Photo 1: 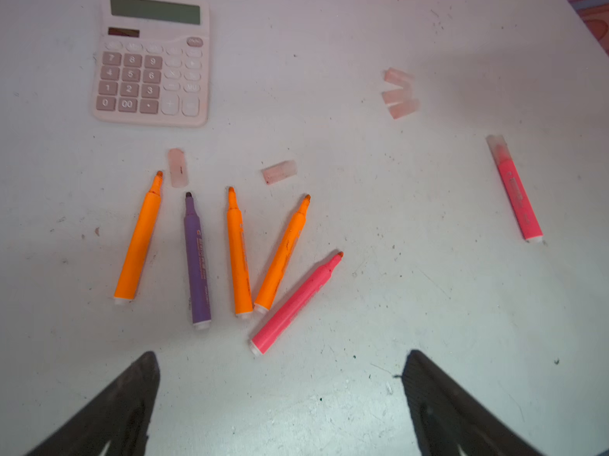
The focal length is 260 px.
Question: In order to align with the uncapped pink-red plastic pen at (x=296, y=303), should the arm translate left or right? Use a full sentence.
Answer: The uncapped pink-red plastic pen at (x=296, y=303) is positioned to the gripper's right.

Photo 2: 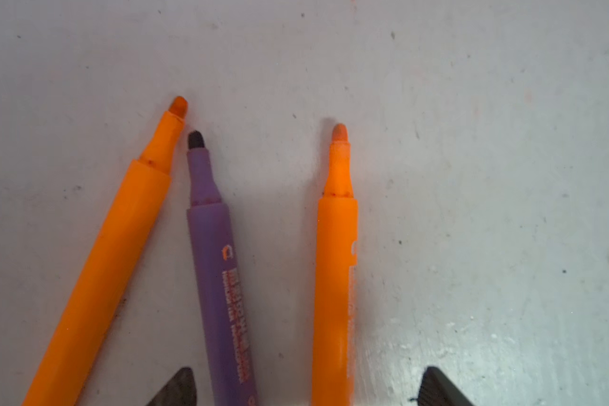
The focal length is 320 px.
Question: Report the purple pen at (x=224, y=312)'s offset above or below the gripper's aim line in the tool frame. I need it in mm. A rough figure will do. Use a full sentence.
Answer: The up/down offset of the purple pen at (x=224, y=312) from the tool axis, in the gripper frame, is 8 mm up.

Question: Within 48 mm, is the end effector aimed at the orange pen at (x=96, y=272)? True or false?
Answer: False

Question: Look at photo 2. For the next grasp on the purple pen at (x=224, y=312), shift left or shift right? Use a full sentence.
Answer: To bring the tool in line with the purple pen at (x=224, y=312), nudge it left.

